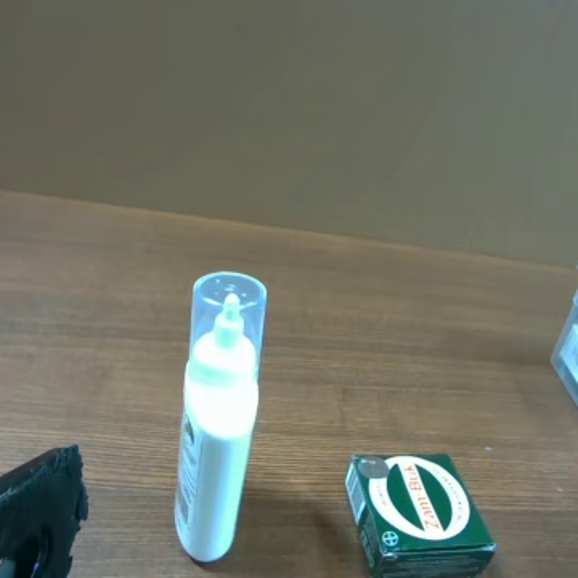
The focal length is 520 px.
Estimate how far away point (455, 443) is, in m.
0.362
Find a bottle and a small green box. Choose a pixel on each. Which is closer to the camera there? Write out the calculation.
Bottle: pixel (228, 307), depth ≈ 19.4 cm
Small green box: pixel (424, 535), depth ≈ 26.1 cm
Compare the depths: 19.4 < 26.1
Closer to the camera: bottle
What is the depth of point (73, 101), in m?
0.525
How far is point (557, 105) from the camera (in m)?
0.575
